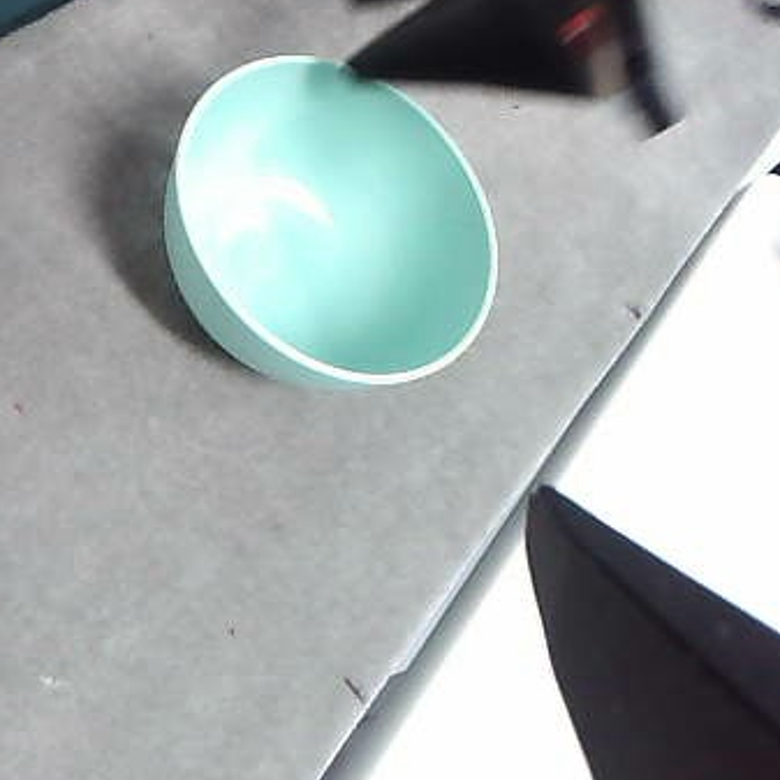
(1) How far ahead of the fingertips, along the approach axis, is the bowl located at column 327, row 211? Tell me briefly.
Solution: It's 28.5 centimetres.
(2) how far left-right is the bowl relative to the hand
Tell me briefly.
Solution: It's 3.3 centimetres right.
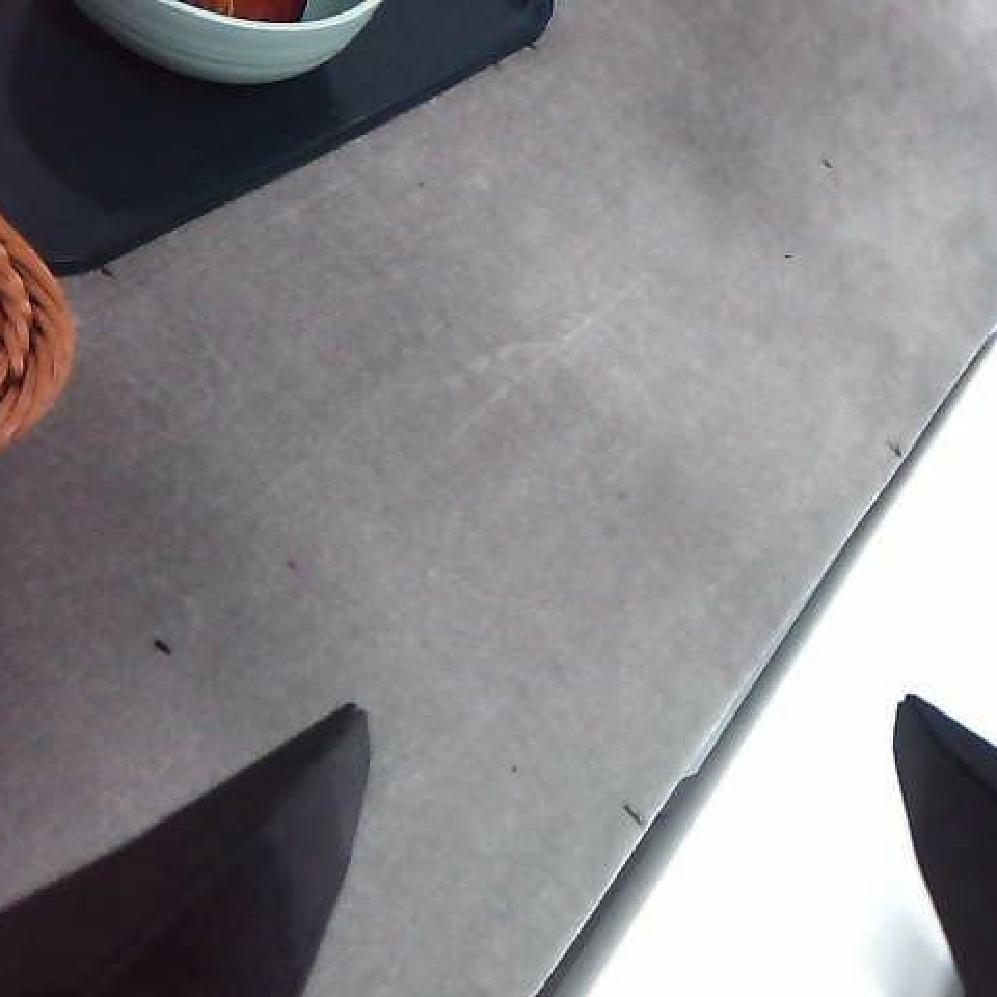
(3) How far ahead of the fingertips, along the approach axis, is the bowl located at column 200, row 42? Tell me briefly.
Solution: It's 21.5 centimetres.
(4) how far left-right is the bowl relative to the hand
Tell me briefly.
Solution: It's 13.4 centimetres left.
